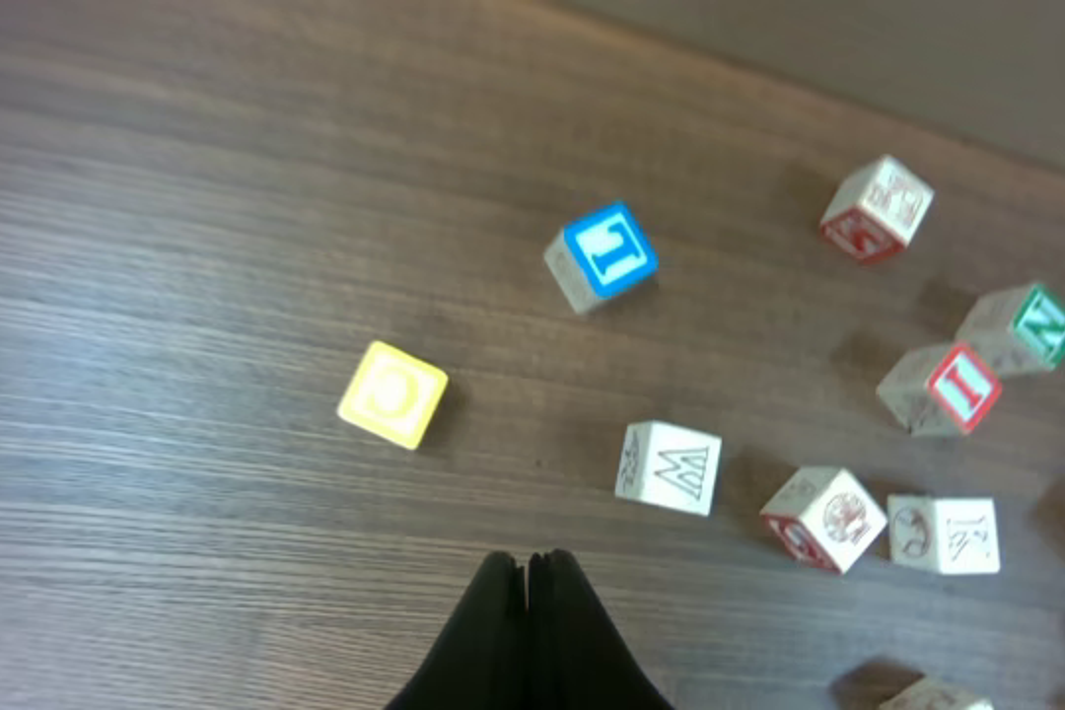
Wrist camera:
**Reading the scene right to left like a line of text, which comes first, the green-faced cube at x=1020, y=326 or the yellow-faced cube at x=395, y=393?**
the green-faced cube

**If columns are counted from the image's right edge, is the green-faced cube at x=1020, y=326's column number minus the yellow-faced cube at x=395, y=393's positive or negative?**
negative

